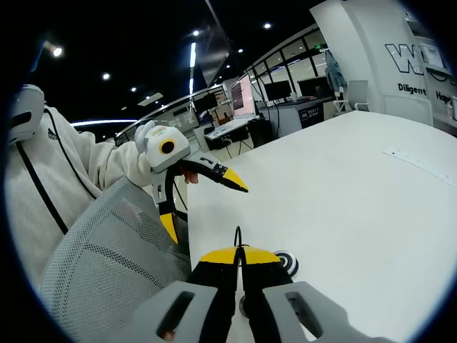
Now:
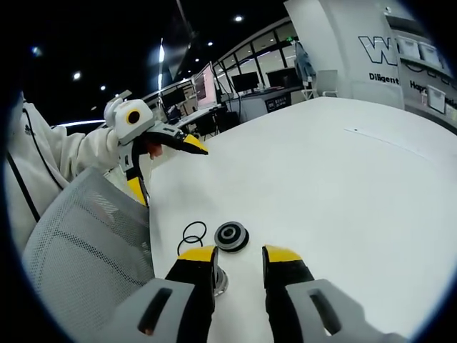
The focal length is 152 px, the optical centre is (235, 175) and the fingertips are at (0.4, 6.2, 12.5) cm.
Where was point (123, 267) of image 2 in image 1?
[160, 279]
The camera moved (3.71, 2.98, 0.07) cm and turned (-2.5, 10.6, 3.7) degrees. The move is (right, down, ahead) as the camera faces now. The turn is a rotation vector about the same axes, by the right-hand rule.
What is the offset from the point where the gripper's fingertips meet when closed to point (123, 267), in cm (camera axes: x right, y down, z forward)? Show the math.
Same point in image 1: (160, 279)
Lens distortion: too large to triangulate
Estimated depth: about 16.8 cm
Right of the camera: about -18.9 cm
Down from the camera: about 15.6 cm
Offset = (right, down, depth) - fingertips = (-18.9, 15.6, 16.8) - (0.4, 6.2, 12.5) = (-19.3, 9.4, 4.3) cm
Between the fingers? no
